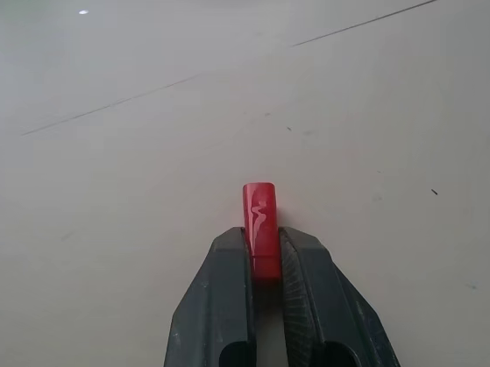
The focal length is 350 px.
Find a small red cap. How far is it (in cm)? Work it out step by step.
Position in the image: (260, 225)
Edge pixels: (257, 182), (266, 281)
Size in the image = √((266 − 257)² + (281 − 182)²) = 99 px
Actual size ≈ 2.9 cm
Distance = focal length × actual size ÷ size in the image = 350 × 2.9 ÷ 99 = 10.3 cm
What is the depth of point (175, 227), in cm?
11.3
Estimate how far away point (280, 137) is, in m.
0.13
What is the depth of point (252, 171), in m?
0.12
